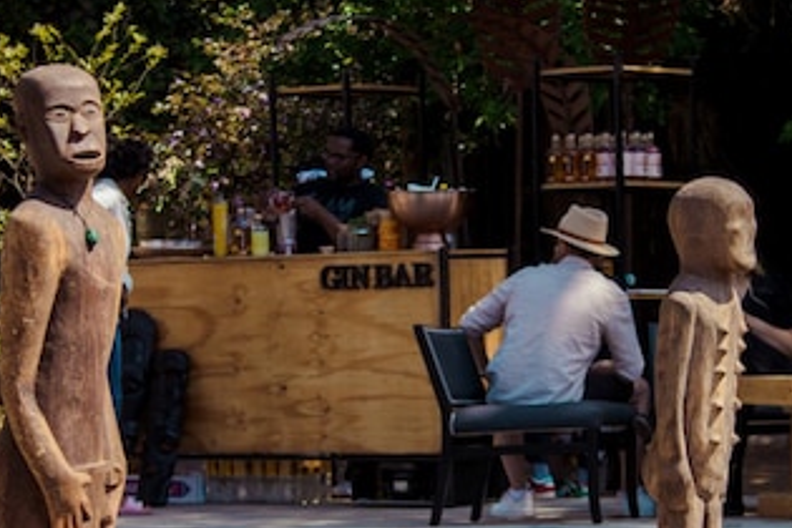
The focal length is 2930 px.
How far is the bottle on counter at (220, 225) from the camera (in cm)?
1480.5
